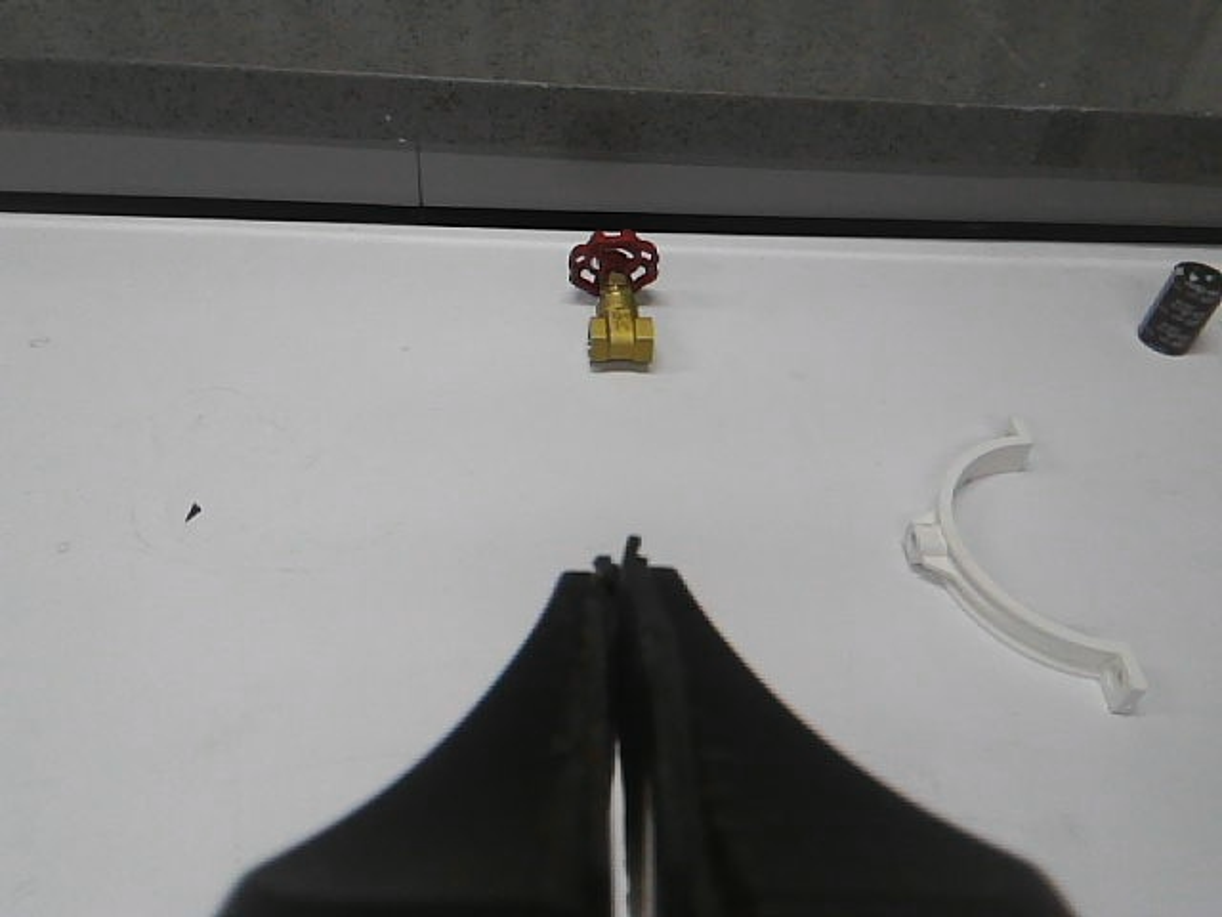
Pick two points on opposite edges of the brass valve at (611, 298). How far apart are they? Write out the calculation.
Physical size ~ 7.4 cm
Endpoints: (609, 364), (614, 234)
Apparent size = sqrt((614 - 609)**2 + (364 - 234)**2) = 130 px
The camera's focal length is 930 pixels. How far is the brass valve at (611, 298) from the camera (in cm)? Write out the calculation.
Depth = focal length * physical size / apparent size = 930 * 7.4 / 130 = 52.9 cm
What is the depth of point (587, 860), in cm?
6.6
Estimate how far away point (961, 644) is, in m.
0.398
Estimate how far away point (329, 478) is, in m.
0.437
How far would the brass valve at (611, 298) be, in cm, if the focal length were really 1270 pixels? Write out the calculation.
Depth = focal length * physical size / apparent size = 1270 * 7.4 / 130 = 72.3 cm
